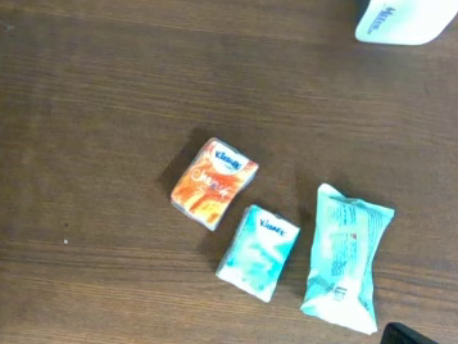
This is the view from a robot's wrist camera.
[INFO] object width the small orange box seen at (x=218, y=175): 5.0cm.
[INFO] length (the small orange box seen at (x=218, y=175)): 7.7cm.
